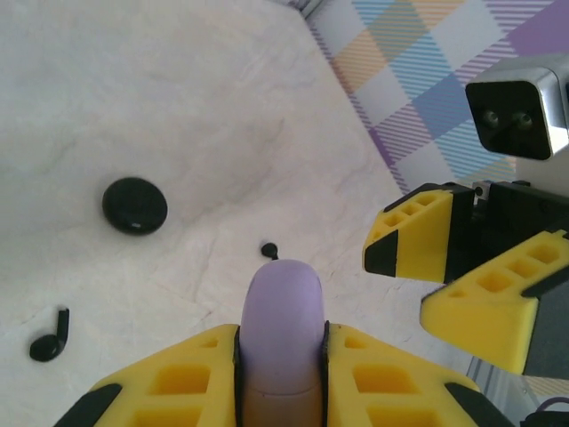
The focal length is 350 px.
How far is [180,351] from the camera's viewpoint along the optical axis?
0.239 ft

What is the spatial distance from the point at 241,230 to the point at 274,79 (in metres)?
0.28

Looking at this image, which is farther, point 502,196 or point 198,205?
point 198,205

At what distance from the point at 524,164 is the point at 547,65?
2.31 inches

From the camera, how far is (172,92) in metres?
0.37

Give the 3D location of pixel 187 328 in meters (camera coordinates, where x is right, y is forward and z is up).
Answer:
(-0.072, 0.273, -0.089)

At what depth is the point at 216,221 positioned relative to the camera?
33.6 cm

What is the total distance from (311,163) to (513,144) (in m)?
0.33

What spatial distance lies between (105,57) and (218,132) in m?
0.13

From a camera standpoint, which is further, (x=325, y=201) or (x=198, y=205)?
(x=325, y=201)

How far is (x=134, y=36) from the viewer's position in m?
0.37

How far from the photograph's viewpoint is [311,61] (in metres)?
0.63

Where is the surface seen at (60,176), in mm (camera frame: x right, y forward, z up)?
(-163, 257, 28)

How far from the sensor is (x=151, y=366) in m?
0.07

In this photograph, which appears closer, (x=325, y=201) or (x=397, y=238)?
(x=397, y=238)

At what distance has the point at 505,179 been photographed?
0.61 metres

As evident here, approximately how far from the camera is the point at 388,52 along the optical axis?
684mm

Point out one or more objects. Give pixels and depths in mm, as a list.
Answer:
- black case (134, 205): 267 mm
- lilac case (283, 330): 74 mm
